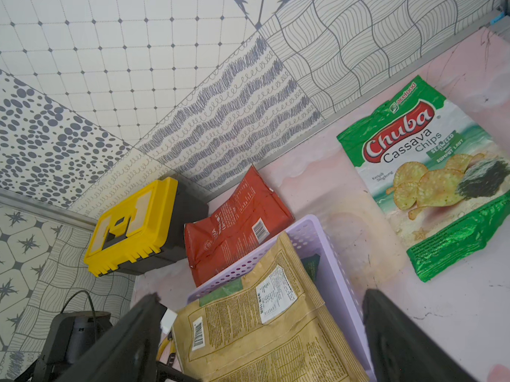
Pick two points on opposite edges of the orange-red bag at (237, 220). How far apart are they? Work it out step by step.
Real span ~ 27.8 cm
Edge pixels: (188, 259), (274, 192)
Span in the image = sqrt((274 - 188)**2 + (259 - 192)**2) = 109 px
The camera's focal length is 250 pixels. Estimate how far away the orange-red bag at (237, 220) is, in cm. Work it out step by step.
Depth = focal length * real span / span in the image = 250 * 27.8 / 109 = 63.8 cm
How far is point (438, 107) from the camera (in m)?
0.432
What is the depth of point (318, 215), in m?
0.513
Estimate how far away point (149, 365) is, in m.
0.087
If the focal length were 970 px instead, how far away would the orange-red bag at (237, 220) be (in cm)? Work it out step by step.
Depth = focal length * real span / span in the image = 970 * 27.8 / 109 = 247.4 cm
